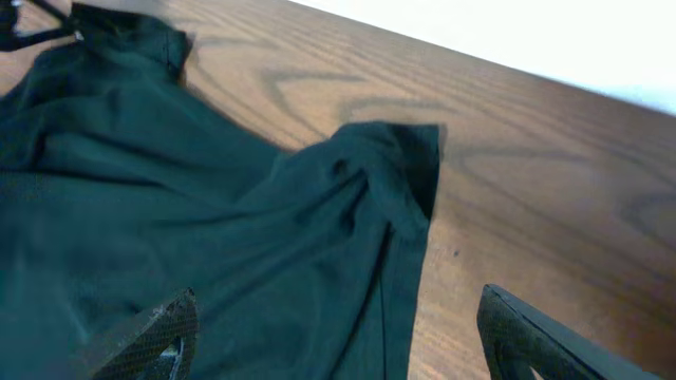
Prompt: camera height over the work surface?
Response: The lens's height over the work surface is 27.8 centimeters.

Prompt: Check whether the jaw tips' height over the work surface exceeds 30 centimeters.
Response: No

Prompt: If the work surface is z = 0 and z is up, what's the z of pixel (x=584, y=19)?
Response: Pixel (x=584, y=19) is 6.4 centimeters above the work surface.

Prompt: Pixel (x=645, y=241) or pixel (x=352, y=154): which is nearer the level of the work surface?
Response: The one that's lower is pixel (x=645, y=241).

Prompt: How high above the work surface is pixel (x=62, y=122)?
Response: Relative to the work surface, the height of pixel (x=62, y=122) is 1.6 centimeters.

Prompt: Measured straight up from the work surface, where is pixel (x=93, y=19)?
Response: Measured up from the work surface, pixel (x=93, y=19) is at 2.8 centimeters.

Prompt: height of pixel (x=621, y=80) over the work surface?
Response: Pixel (x=621, y=80) is 2.0 centimeters above the work surface.

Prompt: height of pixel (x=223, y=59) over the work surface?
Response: Pixel (x=223, y=59) is 0.0 centimeters above the work surface.

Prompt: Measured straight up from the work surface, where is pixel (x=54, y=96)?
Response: Measured up from the work surface, pixel (x=54, y=96) is at 2.0 centimeters.

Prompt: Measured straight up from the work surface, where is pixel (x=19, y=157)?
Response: Relative to the work surface, the height of pixel (x=19, y=157) is 1.7 centimeters.

